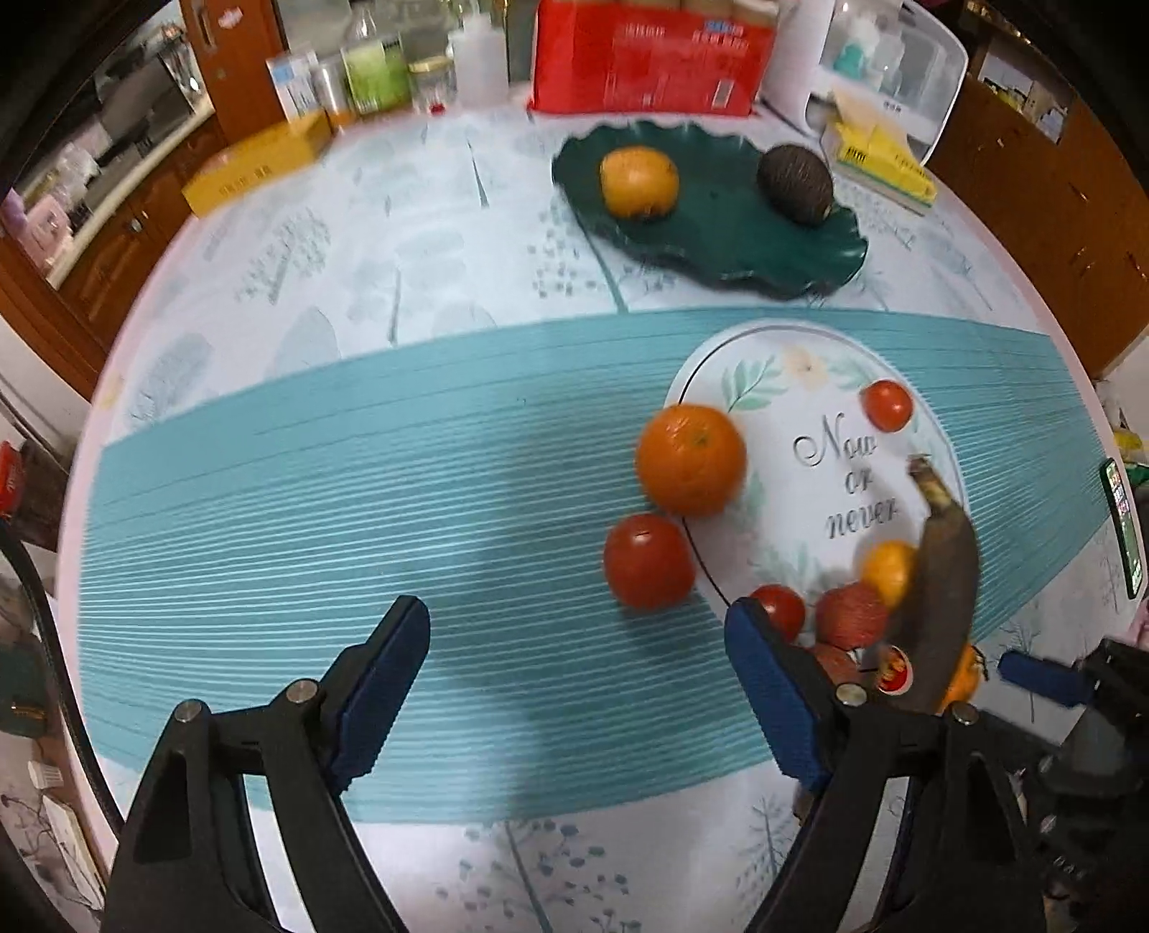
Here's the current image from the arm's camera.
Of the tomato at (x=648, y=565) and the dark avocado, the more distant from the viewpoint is the dark avocado.
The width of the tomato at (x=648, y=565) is 3.1 cm.
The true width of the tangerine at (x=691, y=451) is 4.4 cm.
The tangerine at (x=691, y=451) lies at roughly 15.8 cm from the camera.
